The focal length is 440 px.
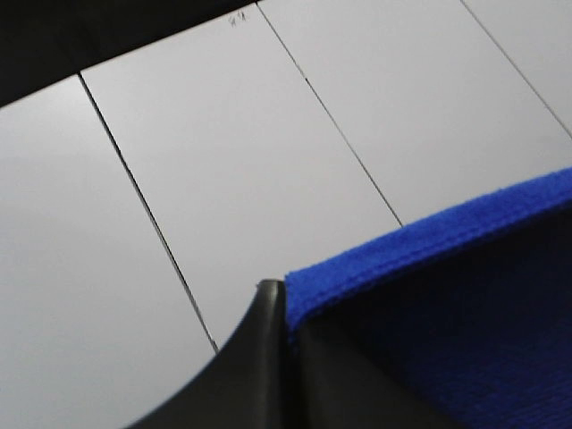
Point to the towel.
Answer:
(465, 294)

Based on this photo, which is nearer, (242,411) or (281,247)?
(242,411)

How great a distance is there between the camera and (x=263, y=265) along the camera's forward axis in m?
0.633

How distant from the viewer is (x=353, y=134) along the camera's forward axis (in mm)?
704

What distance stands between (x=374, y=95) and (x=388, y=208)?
0.194 meters

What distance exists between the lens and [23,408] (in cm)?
55.9

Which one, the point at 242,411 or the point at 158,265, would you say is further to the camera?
the point at 158,265

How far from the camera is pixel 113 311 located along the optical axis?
59.9 cm

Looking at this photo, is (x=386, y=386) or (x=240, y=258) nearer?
(x=386, y=386)

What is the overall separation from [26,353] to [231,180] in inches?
13.90

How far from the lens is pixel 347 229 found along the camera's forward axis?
0.657m

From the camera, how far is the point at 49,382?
1.870ft

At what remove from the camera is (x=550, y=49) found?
762 millimetres

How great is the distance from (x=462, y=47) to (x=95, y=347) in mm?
734

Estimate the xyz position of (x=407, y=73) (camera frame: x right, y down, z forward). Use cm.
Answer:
(20.5, -20.2, 73.9)

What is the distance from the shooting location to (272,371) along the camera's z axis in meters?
0.075

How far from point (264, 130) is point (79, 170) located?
11.14 inches

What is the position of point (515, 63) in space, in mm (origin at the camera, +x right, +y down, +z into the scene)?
(391, -222, 755)
